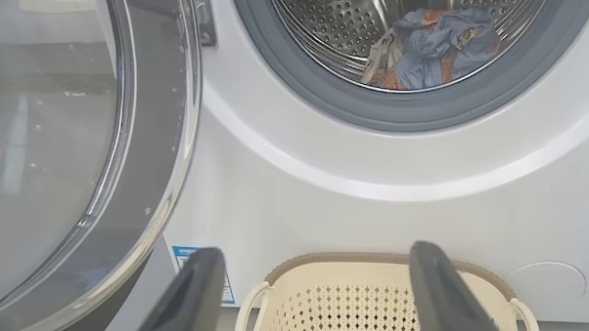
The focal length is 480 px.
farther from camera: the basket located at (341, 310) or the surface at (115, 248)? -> The basket located at (341, 310)
